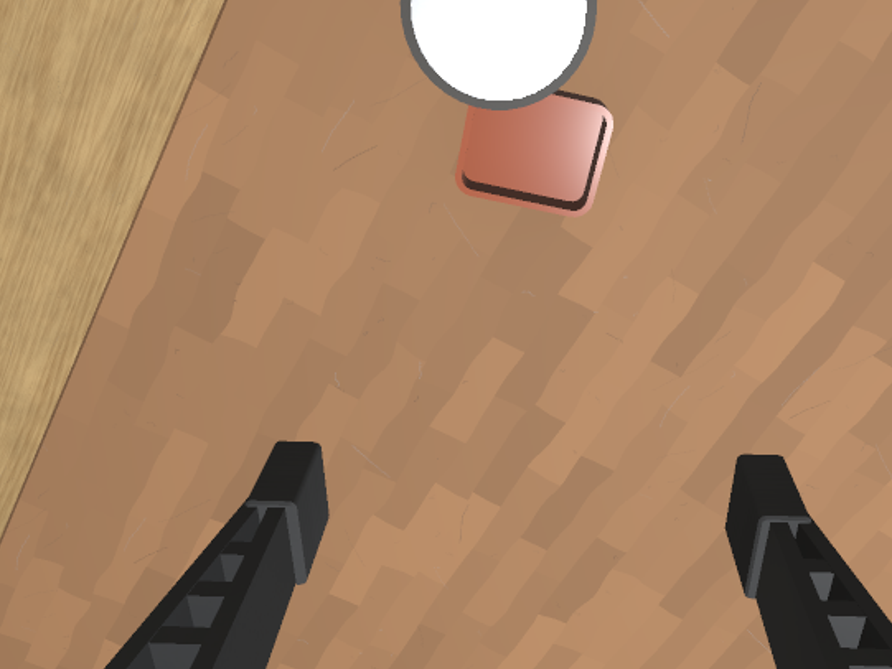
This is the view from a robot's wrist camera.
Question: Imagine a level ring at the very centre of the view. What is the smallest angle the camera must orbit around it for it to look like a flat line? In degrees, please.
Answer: 64

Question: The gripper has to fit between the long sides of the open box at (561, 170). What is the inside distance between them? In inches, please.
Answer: 2.0

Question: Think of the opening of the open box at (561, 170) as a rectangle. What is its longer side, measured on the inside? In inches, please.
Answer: 2.5

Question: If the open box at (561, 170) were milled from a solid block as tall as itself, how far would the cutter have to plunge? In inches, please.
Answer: 0.7

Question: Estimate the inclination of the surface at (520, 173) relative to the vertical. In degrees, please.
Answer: 90

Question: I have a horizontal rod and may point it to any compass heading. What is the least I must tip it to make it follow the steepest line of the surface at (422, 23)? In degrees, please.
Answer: 1

